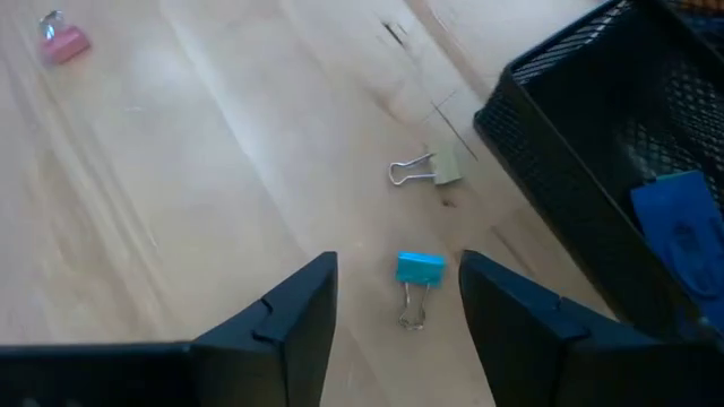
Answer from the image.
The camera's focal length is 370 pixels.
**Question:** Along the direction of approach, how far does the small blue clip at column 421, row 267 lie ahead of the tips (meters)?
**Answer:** 0.014 meters ahead.

